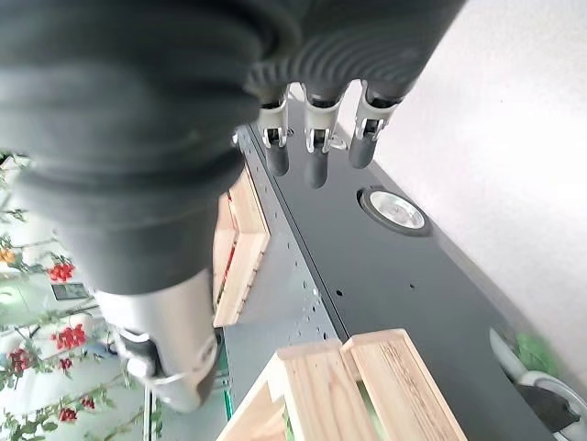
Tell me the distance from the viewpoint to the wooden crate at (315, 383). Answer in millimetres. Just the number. 205
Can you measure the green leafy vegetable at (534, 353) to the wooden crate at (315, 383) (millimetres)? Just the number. 546
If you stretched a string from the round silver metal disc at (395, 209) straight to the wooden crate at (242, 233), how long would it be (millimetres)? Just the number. 412
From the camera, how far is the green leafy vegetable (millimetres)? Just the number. 519
